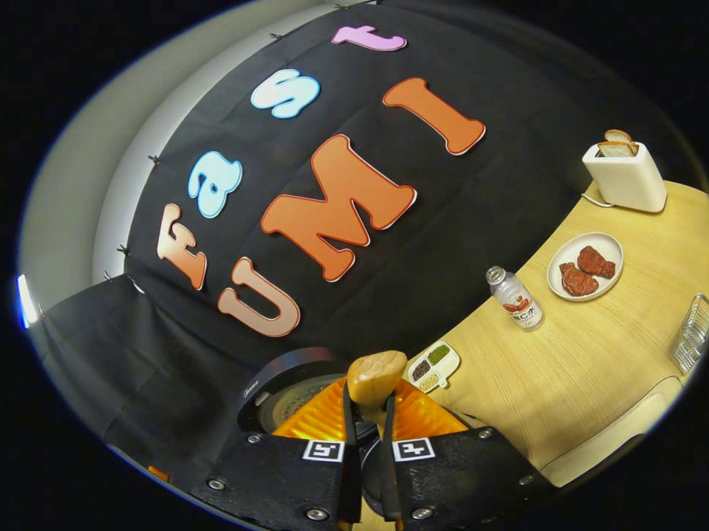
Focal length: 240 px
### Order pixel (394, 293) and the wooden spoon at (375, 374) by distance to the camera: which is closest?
wooden spoon at (375, 374)

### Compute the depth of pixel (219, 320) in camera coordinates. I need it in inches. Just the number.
33.1

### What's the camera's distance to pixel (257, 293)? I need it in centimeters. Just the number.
75.4

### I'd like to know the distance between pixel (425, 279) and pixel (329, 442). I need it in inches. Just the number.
25.0

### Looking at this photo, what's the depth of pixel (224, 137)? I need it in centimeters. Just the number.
58.4

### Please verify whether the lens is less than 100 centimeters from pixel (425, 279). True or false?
True

